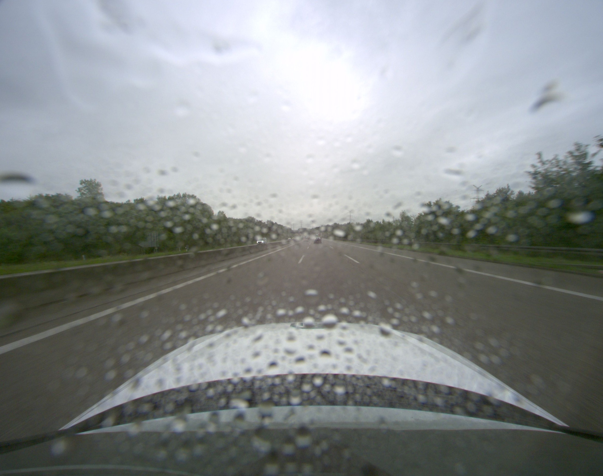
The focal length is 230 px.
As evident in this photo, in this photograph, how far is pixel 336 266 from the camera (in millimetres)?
11625

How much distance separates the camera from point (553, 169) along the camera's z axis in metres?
14.6

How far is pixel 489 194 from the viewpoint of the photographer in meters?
71.8

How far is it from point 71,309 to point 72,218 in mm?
48621

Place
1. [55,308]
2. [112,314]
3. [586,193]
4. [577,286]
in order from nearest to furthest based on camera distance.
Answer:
[112,314], [55,308], [577,286], [586,193]

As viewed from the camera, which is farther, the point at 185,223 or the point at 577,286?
the point at 185,223

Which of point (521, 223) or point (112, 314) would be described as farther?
point (521, 223)

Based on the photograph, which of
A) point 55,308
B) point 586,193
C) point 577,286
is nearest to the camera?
point 55,308

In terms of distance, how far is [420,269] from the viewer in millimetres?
10018

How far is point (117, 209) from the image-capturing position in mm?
56462

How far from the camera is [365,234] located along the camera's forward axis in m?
63.2

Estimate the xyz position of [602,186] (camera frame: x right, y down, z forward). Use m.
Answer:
(16.38, -2.72, 12.44)

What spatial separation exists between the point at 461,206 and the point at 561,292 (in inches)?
931

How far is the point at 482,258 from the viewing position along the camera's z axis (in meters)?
13.0

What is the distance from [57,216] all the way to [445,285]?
64.7m

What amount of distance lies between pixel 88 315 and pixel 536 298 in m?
9.78

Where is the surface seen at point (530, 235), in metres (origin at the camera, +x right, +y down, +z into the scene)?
(16.90, -0.07, 16.98)

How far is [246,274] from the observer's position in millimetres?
9652

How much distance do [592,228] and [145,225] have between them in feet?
209

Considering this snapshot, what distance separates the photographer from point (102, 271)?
23.9ft

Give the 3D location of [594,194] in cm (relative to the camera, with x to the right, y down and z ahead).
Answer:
(1527, -219, 1192)

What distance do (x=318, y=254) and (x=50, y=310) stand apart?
16.6 metres

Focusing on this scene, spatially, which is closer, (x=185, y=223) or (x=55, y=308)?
(x=55, y=308)
